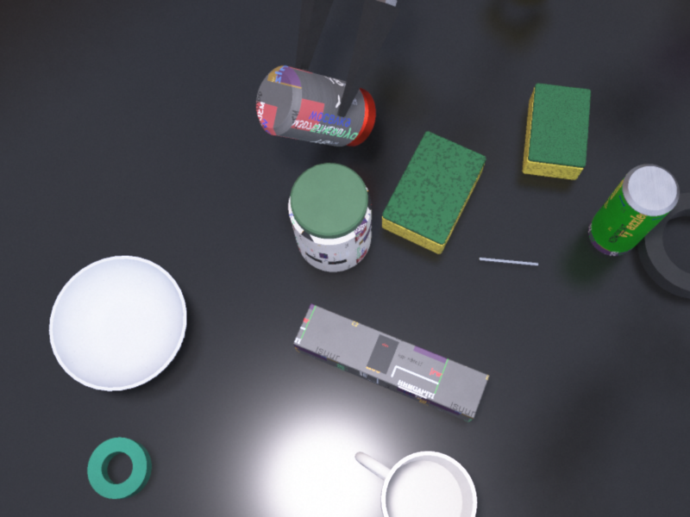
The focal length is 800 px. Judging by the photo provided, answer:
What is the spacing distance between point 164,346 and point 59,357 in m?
0.106

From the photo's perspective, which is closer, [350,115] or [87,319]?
[350,115]

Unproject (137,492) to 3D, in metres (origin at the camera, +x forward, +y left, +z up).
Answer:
(0.810, 0.210, -0.238)

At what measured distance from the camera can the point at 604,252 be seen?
86.7cm

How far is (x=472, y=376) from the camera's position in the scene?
0.797 metres

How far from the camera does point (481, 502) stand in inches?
31.54

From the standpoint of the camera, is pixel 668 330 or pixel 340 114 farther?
pixel 668 330

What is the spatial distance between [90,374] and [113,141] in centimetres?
27.7

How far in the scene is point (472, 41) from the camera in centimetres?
95.7

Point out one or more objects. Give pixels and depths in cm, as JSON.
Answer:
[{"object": "sponge", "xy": [433, 192], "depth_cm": 86.0}, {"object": "jar", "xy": [312, 109], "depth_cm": 74.1}, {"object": "box", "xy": [391, 363], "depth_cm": 80.3}]

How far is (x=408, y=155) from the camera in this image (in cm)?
91.6

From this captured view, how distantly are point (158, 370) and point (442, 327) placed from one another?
11.79 inches

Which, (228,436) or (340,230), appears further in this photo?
(228,436)

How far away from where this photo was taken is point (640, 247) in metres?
0.866

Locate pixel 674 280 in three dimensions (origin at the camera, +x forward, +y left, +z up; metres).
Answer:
(0.838, -0.345, -0.023)

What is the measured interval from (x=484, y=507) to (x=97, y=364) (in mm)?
427

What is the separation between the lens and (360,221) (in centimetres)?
77.1

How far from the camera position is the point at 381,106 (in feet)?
3.069
